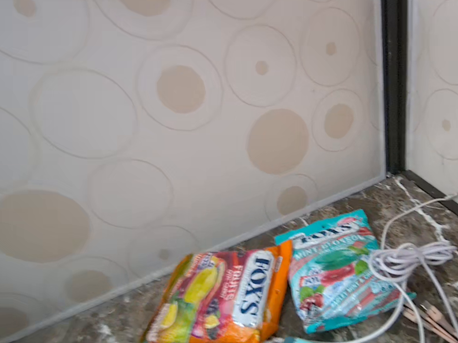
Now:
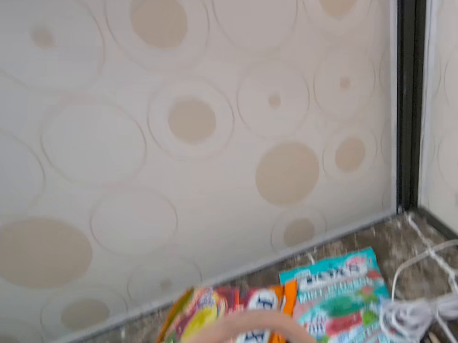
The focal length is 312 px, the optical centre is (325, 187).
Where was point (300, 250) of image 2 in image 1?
[294, 217]
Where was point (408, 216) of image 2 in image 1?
[396, 179]
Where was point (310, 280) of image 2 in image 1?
[304, 240]
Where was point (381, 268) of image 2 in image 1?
[371, 226]
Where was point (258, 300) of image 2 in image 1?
[256, 259]
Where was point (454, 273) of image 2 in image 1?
[440, 227]
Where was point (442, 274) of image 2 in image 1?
[429, 228]
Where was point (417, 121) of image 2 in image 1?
[402, 85]
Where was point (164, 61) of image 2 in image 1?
[150, 28]
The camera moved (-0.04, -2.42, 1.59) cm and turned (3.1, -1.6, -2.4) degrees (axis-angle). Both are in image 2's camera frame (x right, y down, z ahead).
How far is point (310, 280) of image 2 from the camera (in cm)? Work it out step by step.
In image 1: (304, 240)
Lens distortion: small, but non-square pixels can throw off triangulation
Estimated depth ≈ 40.8 cm
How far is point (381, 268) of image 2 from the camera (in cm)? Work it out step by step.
In image 1: (371, 226)
Lens distortion: small, but non-square pixels can throw off triangulation
Estimated depth ≈ 44.3 cm
